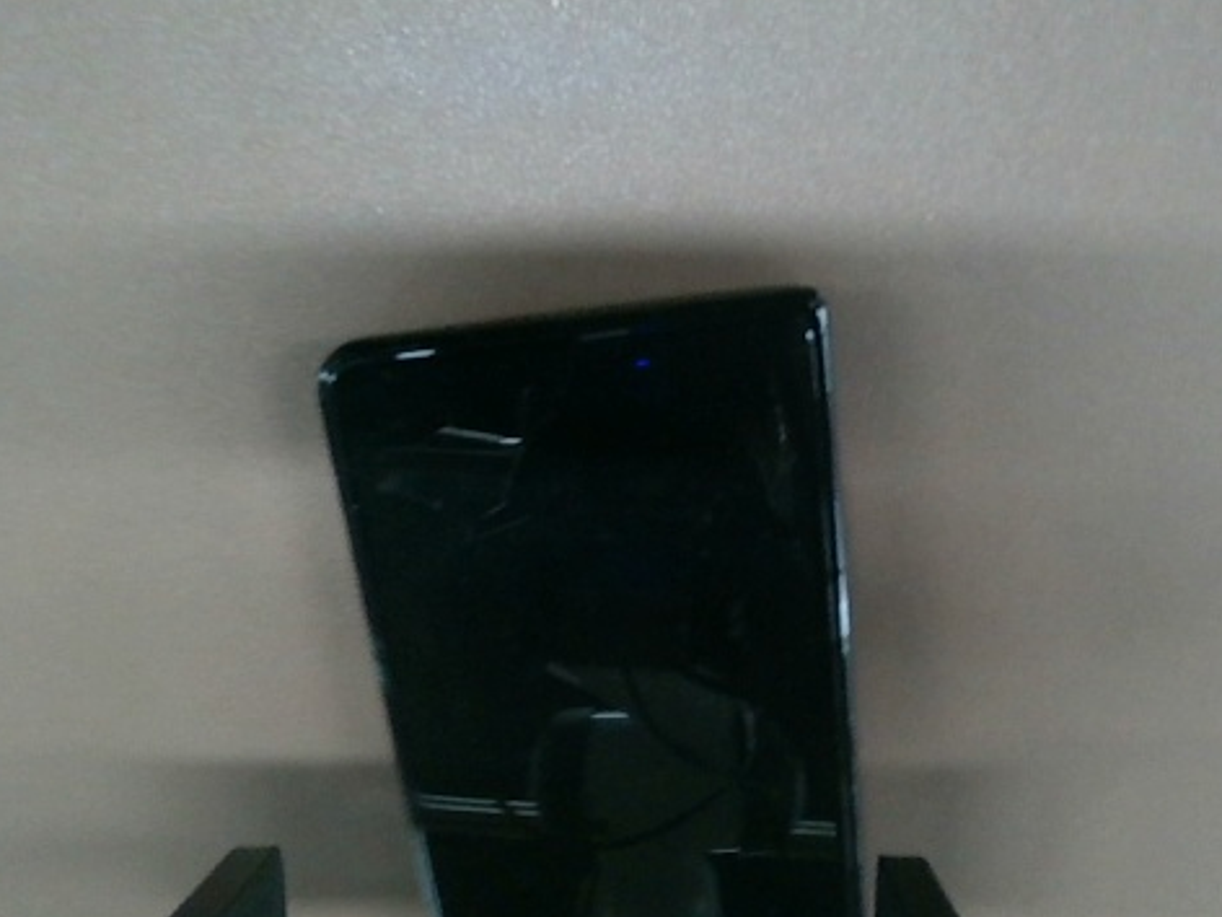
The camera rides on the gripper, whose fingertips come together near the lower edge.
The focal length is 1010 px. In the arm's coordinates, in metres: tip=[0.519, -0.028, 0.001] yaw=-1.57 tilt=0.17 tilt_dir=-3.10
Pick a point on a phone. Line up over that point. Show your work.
Phone: pixel (601, 695)
Spot straight below the gripper: (590, 879)
Error right in the picture: about 0.003 m
Error up in the picture: about 0.038 m
Picture right, in the arm's axes = (cos(yaw), sin(yaw)) = (cos(-1.57), sin(-1.57)) = (0.001, -1.000)
Picture up, in the arm's axes = (-sin(yaw), cos(yaw)) = (1.000, 0.001)
Move = error right * picture right + error up * picture up = 0.003 * (0.001, -1.000) + 0.038 * (1.000, 0.001) = (0.038, -0.003) m
Target = tip + move = (0.519, -0.028) + (0.038, -0.003) = (0.557, -0.031) m
Length of the move = sqrt(0.038^2 + (-0.003)^2) = 0.038 m
Already lined up (within 0.02 m)? 0.038 >= 0.02, so no
